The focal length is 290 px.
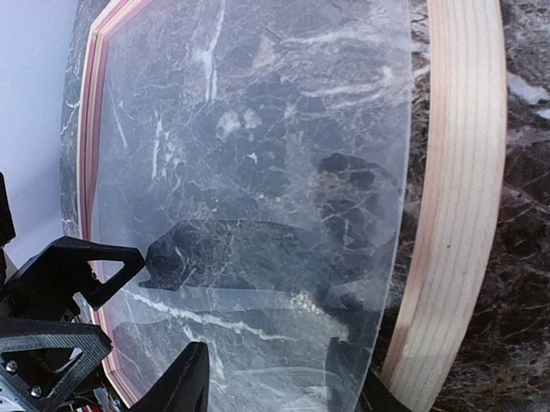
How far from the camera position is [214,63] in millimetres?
132

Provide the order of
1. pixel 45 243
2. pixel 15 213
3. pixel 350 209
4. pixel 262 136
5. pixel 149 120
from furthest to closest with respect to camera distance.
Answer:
pixel 45 243, pixel 15 213, pixel 149 120, pixel 262 136, pixel 350 209

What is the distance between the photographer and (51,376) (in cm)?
12.0

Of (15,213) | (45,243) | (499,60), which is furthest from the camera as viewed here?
(45,243)

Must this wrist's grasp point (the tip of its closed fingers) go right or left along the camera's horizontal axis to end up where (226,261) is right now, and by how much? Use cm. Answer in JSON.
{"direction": "left", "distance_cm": 2.0}

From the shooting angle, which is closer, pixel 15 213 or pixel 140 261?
pixel 140 261

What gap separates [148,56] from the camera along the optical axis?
0.18 meters

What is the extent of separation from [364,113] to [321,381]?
10.4 cm

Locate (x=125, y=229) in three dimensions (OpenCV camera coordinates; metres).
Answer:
(-0.118, 0.019, 0.225)

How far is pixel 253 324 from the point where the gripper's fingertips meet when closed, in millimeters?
37

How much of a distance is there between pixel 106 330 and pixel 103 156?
20.7 centimetres

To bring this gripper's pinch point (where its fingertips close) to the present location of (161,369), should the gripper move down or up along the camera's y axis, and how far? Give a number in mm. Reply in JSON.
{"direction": "down", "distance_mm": 87}

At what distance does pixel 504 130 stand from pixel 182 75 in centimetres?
15.4

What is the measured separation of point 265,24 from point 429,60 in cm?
7.1

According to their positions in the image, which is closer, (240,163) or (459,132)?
(459,132)

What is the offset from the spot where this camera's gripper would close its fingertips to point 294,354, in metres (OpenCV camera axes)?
(0.011, 0.012, 0.021)

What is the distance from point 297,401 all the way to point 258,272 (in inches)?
2.57

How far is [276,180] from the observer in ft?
0.37

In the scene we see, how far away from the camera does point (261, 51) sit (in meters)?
0.11

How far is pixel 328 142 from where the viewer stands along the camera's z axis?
0.317ft

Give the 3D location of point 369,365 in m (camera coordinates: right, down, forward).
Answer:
(0.037, 0.057, 0.092)

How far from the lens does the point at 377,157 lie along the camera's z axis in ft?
0.28

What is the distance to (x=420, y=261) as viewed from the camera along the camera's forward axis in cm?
7.7

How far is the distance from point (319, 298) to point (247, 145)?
68mm

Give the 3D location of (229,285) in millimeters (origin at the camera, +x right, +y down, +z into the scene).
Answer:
(-19, 38, 139)

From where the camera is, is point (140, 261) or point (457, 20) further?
point (140, 261)

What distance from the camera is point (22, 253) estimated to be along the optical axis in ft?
1.43
